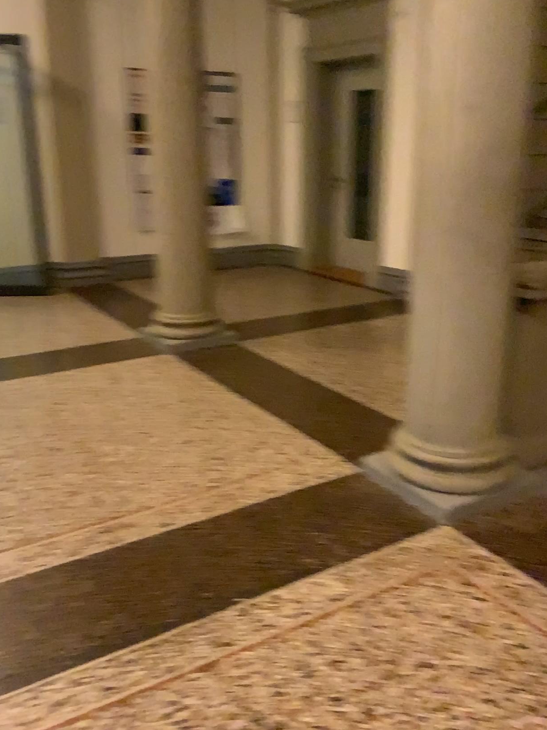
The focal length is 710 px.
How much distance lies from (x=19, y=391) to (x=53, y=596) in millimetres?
2130

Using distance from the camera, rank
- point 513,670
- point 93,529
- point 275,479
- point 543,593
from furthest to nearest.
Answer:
point 275,479, point 93,529, point 543,593, point 513,670

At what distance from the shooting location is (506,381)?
2.80 metres

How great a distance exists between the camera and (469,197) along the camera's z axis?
2.59 m

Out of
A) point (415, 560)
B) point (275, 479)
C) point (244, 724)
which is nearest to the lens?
point (244, 724)

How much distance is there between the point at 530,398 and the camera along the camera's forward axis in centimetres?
282

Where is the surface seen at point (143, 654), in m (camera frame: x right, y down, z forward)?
(-0.38, 0.84, 2.11)

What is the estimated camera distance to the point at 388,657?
2.08m

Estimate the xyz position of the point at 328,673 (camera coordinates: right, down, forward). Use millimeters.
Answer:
(155, 866, 2024)

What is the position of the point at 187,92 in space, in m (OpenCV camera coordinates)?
(-0.56, -1.79, 4.65)

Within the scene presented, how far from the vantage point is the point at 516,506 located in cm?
282

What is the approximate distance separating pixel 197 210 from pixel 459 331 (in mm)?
2645

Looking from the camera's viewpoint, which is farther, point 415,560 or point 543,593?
point 415,560

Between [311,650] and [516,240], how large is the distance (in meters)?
1.59

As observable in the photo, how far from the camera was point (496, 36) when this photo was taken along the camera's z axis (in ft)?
7.93

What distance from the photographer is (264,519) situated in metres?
2.83

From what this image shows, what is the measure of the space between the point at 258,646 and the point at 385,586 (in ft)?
1.66

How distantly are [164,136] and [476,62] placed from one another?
2813 millimetres

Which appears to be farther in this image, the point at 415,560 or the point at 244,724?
the point at 415,560

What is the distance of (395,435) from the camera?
332 centimetres

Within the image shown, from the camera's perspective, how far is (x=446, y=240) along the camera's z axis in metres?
2.67

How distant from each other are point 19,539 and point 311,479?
121 cm

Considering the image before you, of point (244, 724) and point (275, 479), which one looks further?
point (275, 479)
